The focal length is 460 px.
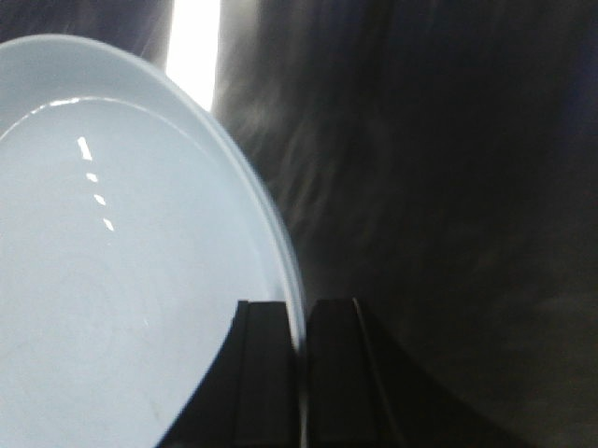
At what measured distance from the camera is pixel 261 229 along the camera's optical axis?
5.09 inches

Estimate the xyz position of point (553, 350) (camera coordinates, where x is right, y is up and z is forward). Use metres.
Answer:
(0.103, -0.057, 0.189)

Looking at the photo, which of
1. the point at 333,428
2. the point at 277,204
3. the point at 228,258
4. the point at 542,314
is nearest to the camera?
the point at 333,428

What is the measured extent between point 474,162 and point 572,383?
4.08 inches

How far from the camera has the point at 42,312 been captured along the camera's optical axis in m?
0.163

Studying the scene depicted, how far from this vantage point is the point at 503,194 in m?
0.219

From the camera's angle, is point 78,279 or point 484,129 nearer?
point 78,279

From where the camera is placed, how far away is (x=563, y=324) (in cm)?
19.2

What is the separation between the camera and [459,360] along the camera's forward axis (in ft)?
0.630

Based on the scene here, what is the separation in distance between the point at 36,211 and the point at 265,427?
5.07 inches

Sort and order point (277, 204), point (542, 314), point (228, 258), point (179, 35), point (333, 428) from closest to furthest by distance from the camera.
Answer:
point (333, 428) → point (228, 258) → point (542, 314) → point (277, 204) → point (179, 35)

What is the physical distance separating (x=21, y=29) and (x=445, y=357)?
31.1cm

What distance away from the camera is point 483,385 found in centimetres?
18.9

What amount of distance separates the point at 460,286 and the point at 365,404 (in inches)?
5.39

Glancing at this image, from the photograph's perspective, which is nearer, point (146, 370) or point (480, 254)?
point (146, 370)

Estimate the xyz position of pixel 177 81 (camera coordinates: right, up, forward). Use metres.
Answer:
(-0.072, 0.077, 0.280)

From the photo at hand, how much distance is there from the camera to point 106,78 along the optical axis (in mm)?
142

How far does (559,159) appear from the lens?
22.4cm

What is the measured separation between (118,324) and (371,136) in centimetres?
15.0

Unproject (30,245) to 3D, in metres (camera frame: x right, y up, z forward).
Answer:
(-0.094, -0.013, 0.164)

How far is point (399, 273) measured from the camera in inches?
8.24

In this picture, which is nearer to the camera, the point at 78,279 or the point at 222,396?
the point at 222,396

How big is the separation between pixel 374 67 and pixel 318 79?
0.031 m
